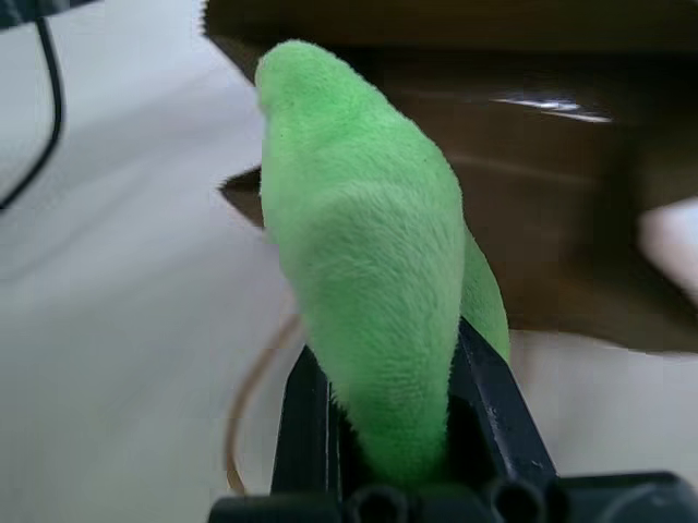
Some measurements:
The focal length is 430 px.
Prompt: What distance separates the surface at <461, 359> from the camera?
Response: The range from the camera to the surface at <461, 359> is 69 millimetres.

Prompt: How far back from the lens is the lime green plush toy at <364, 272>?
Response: Relative to the camera, the lime green plush toy at <364, 272> sits at a depth of 58 millimetres.

